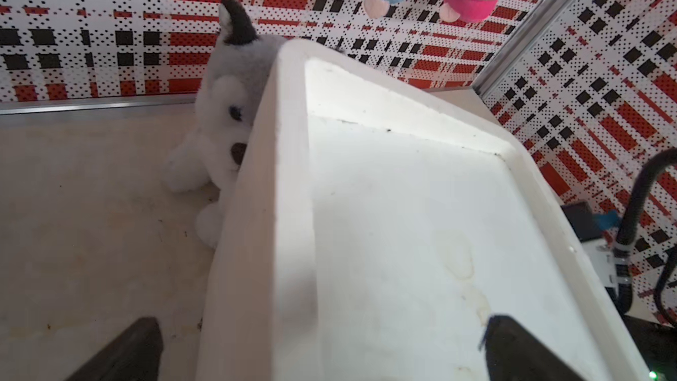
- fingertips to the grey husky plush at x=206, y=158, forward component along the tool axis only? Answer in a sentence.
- Measured along the approach axis, the fingertips are short of the grey husky plush at x=206, y=158 by 0.195 meters.
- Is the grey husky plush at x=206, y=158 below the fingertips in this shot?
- No.
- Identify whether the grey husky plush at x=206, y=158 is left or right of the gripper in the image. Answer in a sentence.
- The lateral correction needed for the grey husky plush at x=206, y=158 is to the left.
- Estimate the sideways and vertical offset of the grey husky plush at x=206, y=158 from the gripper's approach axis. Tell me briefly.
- Move 0.098 meters to the left and 0.057 meters down.
